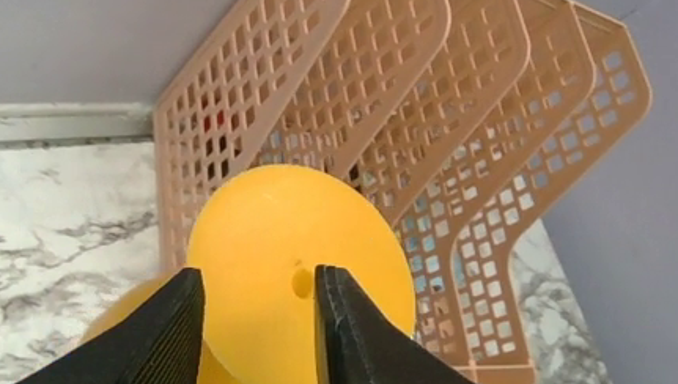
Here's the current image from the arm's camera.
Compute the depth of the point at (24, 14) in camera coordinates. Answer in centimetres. 43.1 centimetres
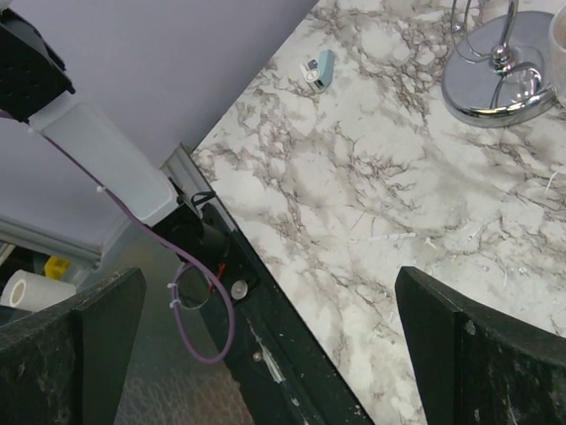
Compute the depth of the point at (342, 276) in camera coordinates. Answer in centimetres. 53.0 centimetres
